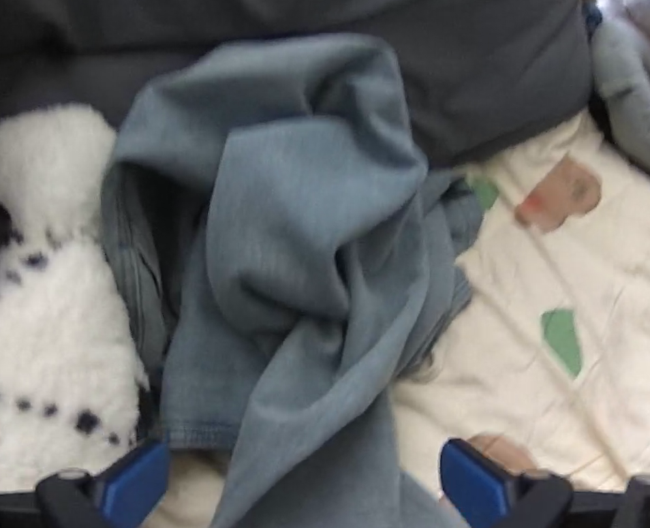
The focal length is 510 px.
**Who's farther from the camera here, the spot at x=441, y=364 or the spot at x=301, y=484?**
the spot at x=441, y=364

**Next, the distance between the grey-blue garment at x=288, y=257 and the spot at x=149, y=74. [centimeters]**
20.1cm

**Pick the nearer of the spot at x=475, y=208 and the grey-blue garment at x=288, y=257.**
the grey-blue garment at x=288, y=257

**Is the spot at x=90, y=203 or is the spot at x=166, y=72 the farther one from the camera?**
the spot at x=166, y=72

